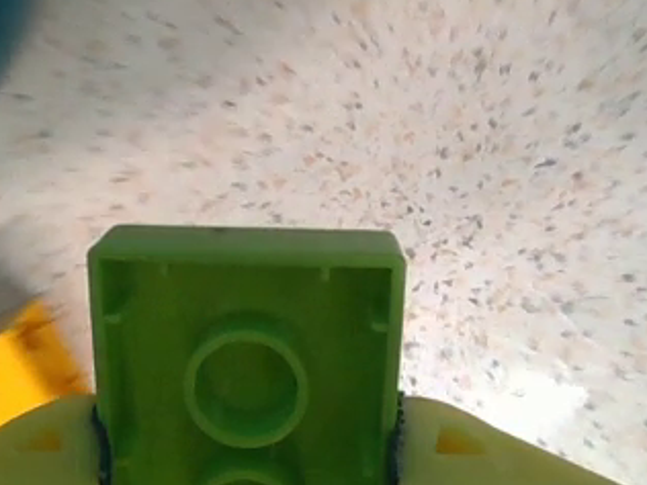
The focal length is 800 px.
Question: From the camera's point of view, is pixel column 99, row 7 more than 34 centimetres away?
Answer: no

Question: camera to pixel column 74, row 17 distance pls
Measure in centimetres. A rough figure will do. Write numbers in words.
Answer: nineteen centimetres

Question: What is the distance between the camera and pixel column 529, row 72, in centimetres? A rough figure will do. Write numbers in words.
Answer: twenty-one centimetres

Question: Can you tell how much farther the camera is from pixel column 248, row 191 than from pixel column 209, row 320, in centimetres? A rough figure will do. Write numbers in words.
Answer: twelve centimetres

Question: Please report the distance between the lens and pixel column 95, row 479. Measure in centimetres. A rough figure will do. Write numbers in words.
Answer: seven centimetres

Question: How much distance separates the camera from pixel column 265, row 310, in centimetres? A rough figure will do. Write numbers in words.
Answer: eight centimetres

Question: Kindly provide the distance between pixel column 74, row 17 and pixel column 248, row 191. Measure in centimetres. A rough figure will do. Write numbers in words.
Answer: six centimetres

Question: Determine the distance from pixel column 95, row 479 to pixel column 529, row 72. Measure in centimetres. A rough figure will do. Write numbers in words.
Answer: seventeen centimetres

